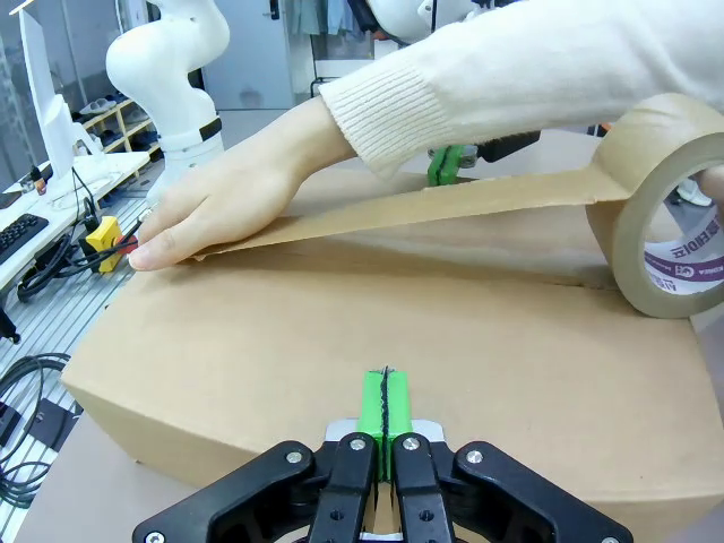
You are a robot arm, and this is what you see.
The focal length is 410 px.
[request] How far is pixel column 171, row 44 from me, looking through this camera? Report lengths in inches. Number only.
[reply] 19.2
[request] What's the depth of pixel column 274, row 146 in this frame? Report lengths in inches. Number only.
[reply] 8.7
[request] I need to know which of pixel column 115, row 240 and pixel column 327, row 50 is farther from the camera.
[reply] pixel column 327, row 50
[request] How far is pixel column 417, row 454 from me, looking through this camera? Report lengths in inches. Number only.
[reply] 3.8
[request] which is deeper pixel column 529, row 241 or pixel column 242, row 28
[reply] pixel column 242, row 28
[request] From pixel column 274, row 146, how far is pixel column 171, row 44? Report lengths in inches. Number only.
[reply] 17.7
